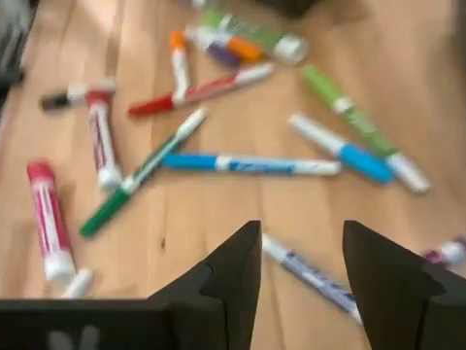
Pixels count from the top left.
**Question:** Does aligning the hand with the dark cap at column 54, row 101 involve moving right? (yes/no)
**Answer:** No

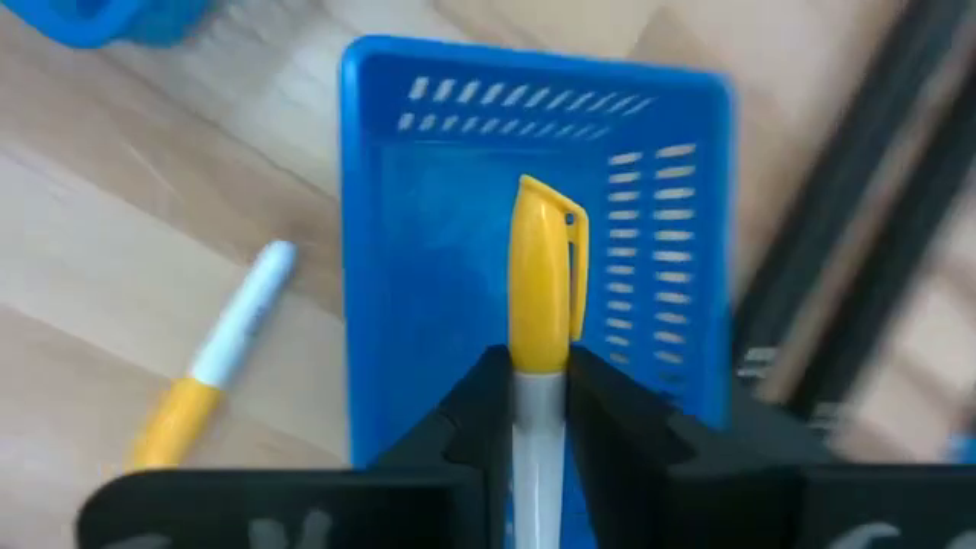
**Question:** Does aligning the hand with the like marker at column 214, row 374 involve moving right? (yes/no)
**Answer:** No

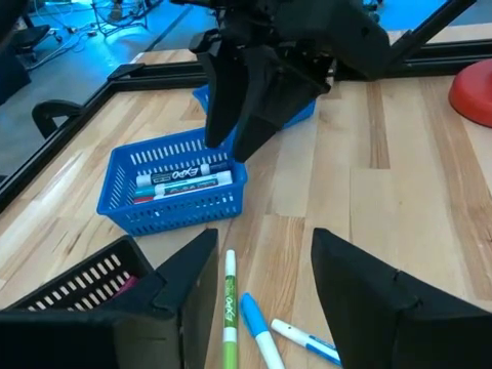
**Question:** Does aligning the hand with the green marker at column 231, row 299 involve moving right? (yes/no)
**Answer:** No

